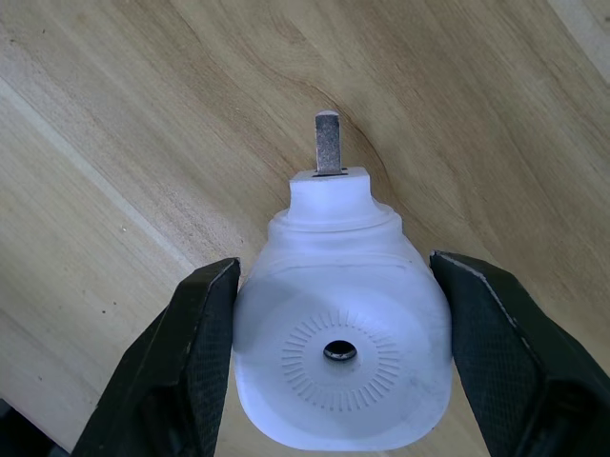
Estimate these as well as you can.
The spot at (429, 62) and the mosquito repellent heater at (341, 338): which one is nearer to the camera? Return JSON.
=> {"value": "mosquito repellent heater at (341, 338)"}
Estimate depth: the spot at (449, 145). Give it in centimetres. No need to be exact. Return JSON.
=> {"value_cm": 11}
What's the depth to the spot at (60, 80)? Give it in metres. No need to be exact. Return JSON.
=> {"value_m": 0.12}
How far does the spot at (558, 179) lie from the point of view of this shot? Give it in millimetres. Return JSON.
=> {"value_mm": 115}
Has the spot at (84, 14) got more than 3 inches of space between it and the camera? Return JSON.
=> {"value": true}
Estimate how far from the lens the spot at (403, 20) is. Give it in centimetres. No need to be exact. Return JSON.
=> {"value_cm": 11}
